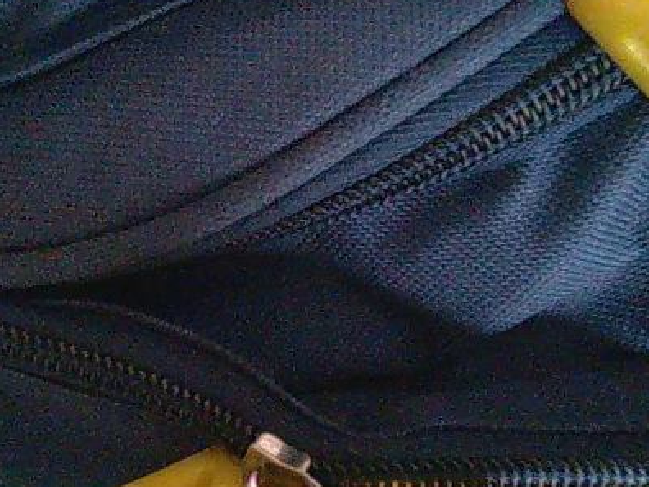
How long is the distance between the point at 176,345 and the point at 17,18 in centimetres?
5.0

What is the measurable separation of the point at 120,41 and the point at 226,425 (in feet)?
0.173

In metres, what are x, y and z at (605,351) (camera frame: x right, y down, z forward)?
(0.042, 0.016, 0.100)

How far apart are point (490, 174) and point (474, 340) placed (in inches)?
0.98

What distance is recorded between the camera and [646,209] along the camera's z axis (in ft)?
0.305

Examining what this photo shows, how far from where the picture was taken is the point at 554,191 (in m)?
0.090

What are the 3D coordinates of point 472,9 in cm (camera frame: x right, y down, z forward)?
(1.9, -2.9, 8.3)

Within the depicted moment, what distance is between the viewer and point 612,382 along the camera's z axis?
9.7 cm

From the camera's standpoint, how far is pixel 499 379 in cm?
9.8

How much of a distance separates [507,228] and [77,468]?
74 mm

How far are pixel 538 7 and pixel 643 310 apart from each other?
0.048 metres

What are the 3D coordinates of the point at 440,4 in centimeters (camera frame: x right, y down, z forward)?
(1.4, -3.0, 8.2)

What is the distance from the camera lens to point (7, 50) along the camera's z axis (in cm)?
8.7

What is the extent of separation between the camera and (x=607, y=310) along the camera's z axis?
0.099 metres

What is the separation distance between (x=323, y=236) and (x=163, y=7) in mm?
38

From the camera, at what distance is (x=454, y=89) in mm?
85

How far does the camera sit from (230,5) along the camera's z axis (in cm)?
8.5

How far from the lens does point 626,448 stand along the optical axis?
0.087 meters
